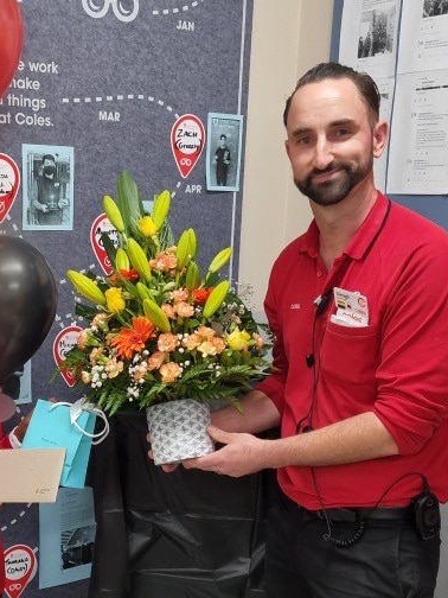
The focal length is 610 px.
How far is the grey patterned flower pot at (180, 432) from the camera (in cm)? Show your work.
Edges: (148, 431), (210, 423)
Real size ≈ 12.0 cm
Apparent size = sqrt((210 - 148)^2 + (431 - 423)^2) = 63 px
Depth = focal length * real size / apparent size = 610 * 12.0 / 63 = 116.2 cm
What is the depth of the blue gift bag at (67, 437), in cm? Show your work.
Edges: (94, 407), (60, 487)
Real size ≈ 17.3 cm
Apparent size = sqrt((94 - 60)^2 + (487 - 407)^2) = 87 px
Depth = focal length * real size / apparent size = 610 * 17.3 / 87 = 121.3 cm
